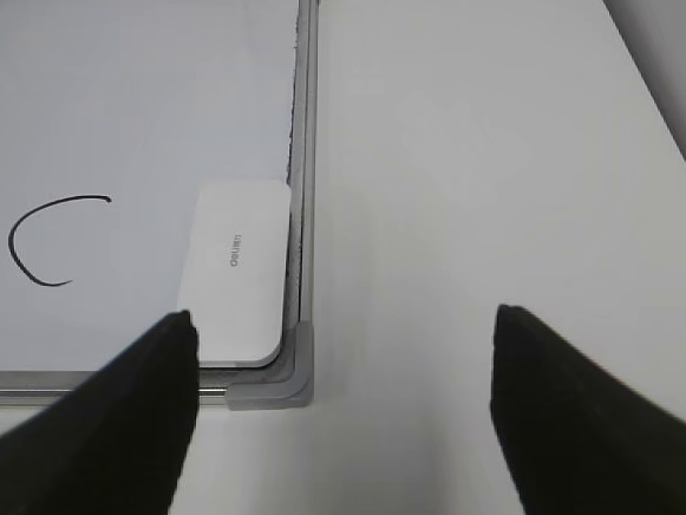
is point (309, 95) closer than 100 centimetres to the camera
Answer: yes
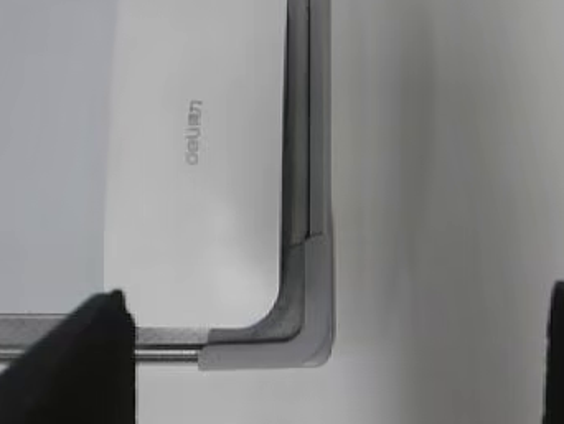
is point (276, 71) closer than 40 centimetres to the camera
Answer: yes
